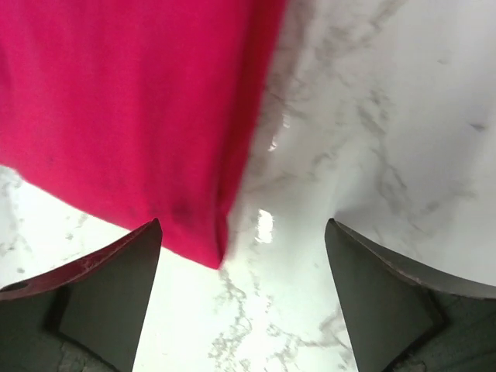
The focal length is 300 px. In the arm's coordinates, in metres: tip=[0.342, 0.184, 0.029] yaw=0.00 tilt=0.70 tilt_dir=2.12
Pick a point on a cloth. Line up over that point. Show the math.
Cloth: at (129, 98)
Spot straight below the gripper: (258, 214)
Error right in the picture ≈ -0.049 m
Error up in the picture ≈ 0.062 m
Picture right, in the arm's axes = (cos(yaw), sin(yaw)) = (cos(0.00), sin(0.00)) = (1.000, 0.000)
Picture up, in the arm's axes = (-sin(yaw), cos(yaw)) = (0.000, 1.000)
Move = error right * picture right + error up * picture up = -0.049 * (1.000, 0.000) + 0.062 * (0.000, 1.000) = (-0.049, 0.062) m
Goal = tip + move = (0.342, 0.184) + (-0.049, 0.062) = (0.293, 0.246) m
Length of the move = sqrt((-0.049)^2 + 0.062^2) = 0.079 m
Lined up before the move (within 0.02 m)? 0.079 >= 0.02, so no
